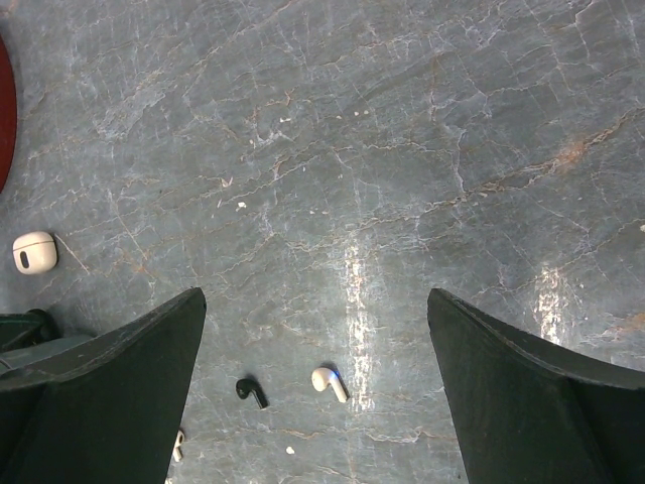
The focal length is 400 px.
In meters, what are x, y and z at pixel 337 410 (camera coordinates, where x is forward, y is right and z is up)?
(0.297, 0.012, -0.127)

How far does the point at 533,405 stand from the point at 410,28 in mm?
250

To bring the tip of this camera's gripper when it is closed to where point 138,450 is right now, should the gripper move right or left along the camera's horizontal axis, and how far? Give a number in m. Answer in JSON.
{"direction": "left", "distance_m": 0.042}

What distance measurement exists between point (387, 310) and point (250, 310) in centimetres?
11.6

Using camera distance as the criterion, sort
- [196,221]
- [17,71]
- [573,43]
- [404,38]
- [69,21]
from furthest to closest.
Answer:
[17,71], [69,21], [196,221], [404,38], [573,43]

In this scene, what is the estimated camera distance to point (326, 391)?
300 mm

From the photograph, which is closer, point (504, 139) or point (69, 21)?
point (504, 139)

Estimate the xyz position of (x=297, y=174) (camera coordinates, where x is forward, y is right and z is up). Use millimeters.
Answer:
(299, -17, 51)

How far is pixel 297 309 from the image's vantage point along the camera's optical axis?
306 millimetres

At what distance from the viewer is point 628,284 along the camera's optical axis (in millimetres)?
216

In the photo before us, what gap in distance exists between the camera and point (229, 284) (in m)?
0.33

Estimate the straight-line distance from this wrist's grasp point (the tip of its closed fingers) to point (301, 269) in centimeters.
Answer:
15.4

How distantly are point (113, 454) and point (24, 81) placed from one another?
51.0 cm

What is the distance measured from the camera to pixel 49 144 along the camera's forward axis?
0.43m

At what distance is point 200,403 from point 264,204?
19.3 cm

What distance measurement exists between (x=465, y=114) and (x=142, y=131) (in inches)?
11.19

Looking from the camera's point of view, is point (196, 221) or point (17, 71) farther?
point (17, 71)

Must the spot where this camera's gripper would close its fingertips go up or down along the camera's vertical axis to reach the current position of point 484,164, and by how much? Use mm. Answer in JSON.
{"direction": "up", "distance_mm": 69}

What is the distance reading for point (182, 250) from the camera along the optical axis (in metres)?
0.35

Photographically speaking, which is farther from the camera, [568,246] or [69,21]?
[69,21]

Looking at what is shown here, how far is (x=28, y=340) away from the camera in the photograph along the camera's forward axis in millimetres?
418

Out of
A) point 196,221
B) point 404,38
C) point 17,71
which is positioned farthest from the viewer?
point 17,71

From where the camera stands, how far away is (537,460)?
7.6cm

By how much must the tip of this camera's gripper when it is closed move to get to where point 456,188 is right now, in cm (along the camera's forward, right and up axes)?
(10.2, 8.8, 5.6)

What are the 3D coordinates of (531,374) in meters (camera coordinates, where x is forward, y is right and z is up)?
(0.077, 0.042, -0.026)

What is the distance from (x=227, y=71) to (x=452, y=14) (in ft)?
0.58

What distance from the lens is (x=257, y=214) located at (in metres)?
0.32
